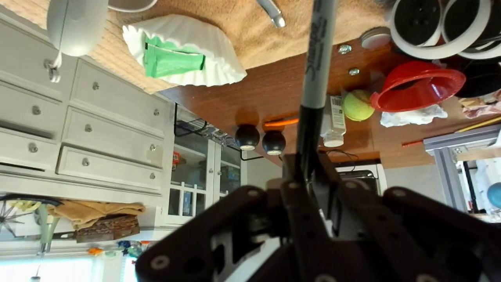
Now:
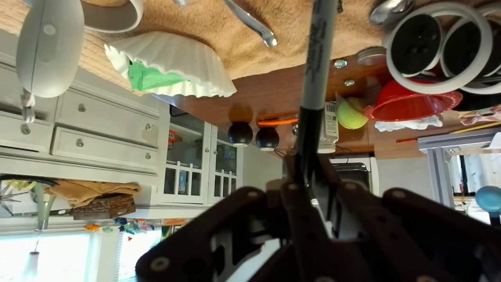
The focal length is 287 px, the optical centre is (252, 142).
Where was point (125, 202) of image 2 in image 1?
[129, 223]
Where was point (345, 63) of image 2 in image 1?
[349, 48]
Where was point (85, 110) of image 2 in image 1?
[92, 130]
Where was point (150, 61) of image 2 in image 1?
[167, 36]
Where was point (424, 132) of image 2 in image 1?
[429, 133]
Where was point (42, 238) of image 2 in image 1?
[44, 262]
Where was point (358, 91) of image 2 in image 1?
[362, 83]
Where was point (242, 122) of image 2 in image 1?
[248, 125]
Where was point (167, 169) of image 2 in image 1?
[172, 190]
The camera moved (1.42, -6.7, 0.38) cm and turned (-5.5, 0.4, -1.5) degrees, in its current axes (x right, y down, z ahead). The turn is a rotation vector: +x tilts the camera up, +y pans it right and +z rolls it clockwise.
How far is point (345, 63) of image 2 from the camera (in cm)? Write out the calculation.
Match in image 1: (349, 48)
Lens distortion: small
Without the rotation = (349, 48) rotated by (5.5, -0.4, 1.5) degrees = (353, 19)
Disparity in y = 19 - 63 = -44 px
Pixels from centre = 19 - 142 = -123 px
Depth = (focal length * move down - pixels from centre * move ahead) / disparity = (287 * (-6.7) - (-123) * 0.38) / (-44) = (-1922.9 - (-46.74)) / (-44) = -1876.16 / (-44) = 42.6 cm
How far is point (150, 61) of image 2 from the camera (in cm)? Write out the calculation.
Match in image 1: (167, 36)
Lens distortion: small
Without the rotation = (167, 36) rotated by (5.5, -0.4, 1.5) degrees = (164, 1)
Disparity in y = 1 - 61 = -60 px
Pixels from centre = 1 - 142 = -141 px
Depth = (focal length * move down - pixels from centre * move ahead) / disparity = (287 * (-6.7) - (-141) * 0.38) / (-60) = (-1922.9 - (-53.58)) / (-60) = -1869.32 / (-60) = 31.2 cm
